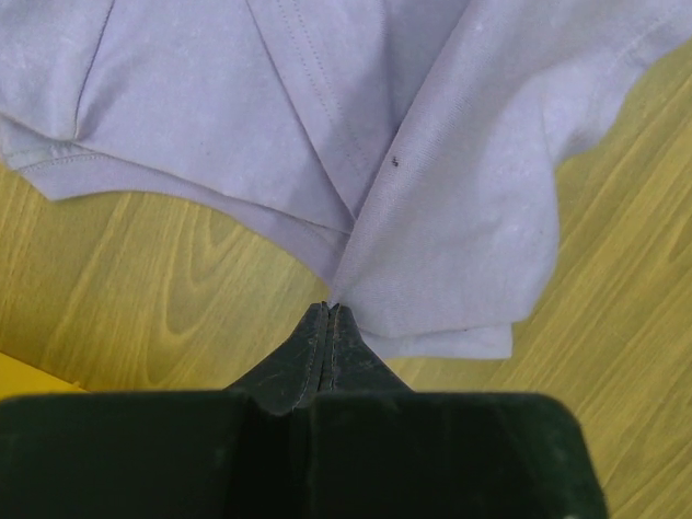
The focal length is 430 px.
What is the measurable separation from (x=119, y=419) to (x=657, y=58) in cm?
24.1

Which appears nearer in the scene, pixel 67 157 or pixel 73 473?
pixel 73 473

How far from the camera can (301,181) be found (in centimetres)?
20.5

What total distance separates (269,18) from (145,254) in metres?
0.130

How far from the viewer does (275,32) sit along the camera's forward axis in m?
0.186

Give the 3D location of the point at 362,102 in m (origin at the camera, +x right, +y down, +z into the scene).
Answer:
(0.008, -0.070, 0.192)

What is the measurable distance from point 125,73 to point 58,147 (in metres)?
0.049

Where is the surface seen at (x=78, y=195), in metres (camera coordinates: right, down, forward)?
(-0.135, -0.032, 0.215)

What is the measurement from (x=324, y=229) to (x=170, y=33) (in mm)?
110

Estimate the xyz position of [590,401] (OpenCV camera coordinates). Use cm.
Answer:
(14.1, 8.2, 24.3)

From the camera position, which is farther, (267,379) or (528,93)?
(528,93)

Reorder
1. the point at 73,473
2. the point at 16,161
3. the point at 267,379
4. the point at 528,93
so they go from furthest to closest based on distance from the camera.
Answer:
the point at 16,161 → the point at 528,93 → the point at 267,379 → the point at 73,473

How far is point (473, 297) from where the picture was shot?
212 millimetres

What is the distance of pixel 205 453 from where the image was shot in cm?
3.1

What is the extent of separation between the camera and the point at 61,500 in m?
0.029

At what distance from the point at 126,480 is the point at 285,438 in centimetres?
2.0

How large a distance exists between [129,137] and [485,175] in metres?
0.163

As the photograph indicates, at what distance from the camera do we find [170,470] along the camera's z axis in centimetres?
3.0

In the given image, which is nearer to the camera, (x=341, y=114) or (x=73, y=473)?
(x=73, y=473)

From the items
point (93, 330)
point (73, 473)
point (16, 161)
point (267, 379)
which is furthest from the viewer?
point (93, 330)

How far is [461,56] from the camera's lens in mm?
166

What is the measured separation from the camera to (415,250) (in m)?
0.196

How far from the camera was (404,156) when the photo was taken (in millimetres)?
173
